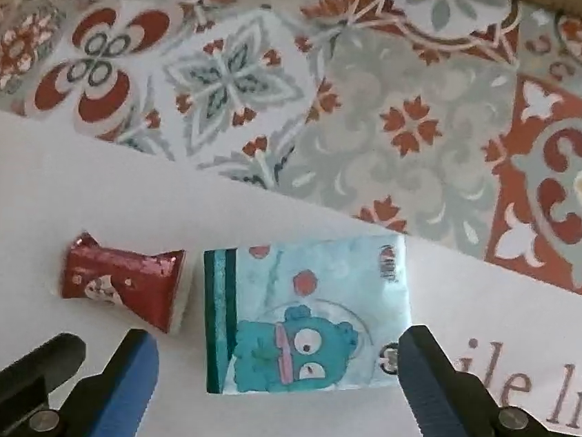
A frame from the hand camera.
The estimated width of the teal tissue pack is 69 mm.
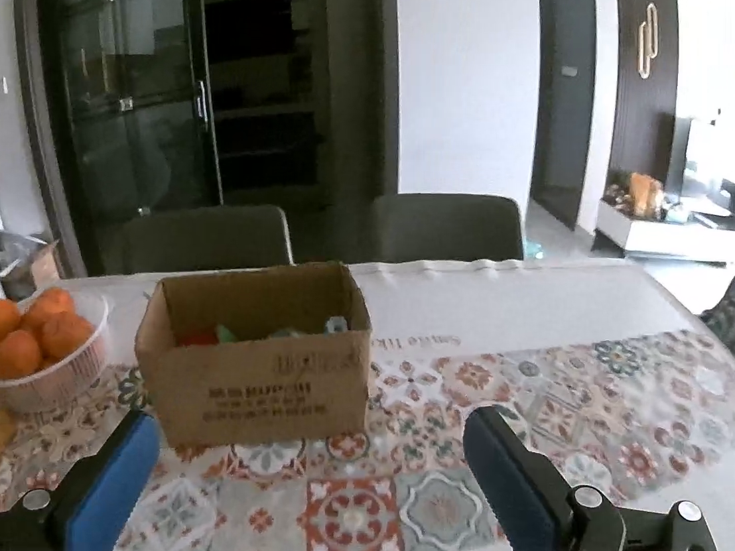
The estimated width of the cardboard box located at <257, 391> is 226 mm.
